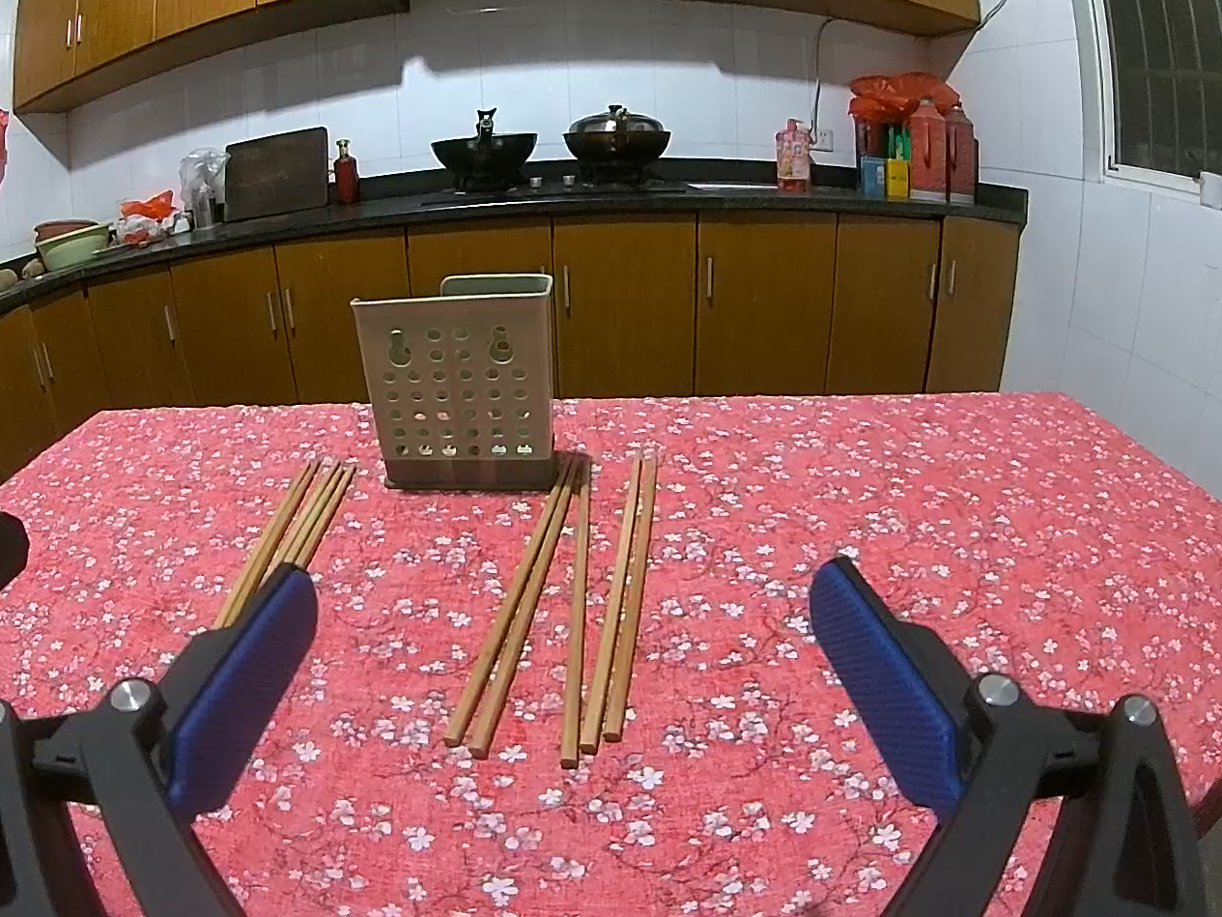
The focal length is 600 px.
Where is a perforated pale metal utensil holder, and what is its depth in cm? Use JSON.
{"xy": [459, 368], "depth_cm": 39.2}
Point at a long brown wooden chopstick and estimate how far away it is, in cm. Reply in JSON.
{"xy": [566, 464], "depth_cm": 45.6}
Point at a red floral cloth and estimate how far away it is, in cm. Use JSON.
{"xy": [690, 878], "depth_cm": 16.0}
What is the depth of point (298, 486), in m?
0.425
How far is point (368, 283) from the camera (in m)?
1.491
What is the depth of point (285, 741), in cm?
21.5
